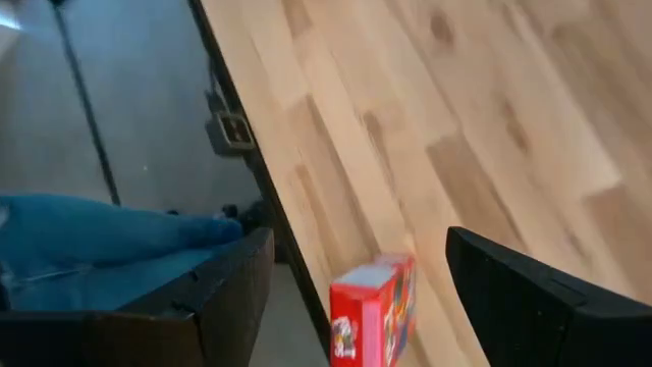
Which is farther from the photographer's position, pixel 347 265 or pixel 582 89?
pixel 347 265

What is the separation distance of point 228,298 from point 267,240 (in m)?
0.03

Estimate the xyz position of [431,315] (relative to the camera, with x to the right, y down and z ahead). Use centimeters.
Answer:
(10.2, 13.6, 34.1)

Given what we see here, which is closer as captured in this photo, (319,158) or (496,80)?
(496,80)

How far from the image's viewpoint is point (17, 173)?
95.49 inches

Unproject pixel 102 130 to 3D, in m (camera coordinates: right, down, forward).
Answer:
(-1.410, -0.326, 2.002)

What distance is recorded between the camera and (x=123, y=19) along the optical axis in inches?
75.32

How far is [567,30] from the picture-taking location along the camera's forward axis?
288 mm

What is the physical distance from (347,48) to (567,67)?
215 millimetres

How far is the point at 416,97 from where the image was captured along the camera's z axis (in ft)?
1.13

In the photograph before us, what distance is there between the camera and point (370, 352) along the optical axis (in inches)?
9.39

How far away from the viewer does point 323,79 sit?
0.39 metres

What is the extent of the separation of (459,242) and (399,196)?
0.26 metres

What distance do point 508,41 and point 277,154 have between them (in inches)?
10.86

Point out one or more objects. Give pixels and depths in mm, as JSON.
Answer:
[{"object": "red-pink box", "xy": [376, 312], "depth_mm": 238}]

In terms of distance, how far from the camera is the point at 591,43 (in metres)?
0.28

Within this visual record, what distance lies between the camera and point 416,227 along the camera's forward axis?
13.63 inches

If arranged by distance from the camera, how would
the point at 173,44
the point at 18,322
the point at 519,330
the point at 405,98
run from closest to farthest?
the point at 18,322, the point at 519,330, the point at 405,98, the point at 173,44
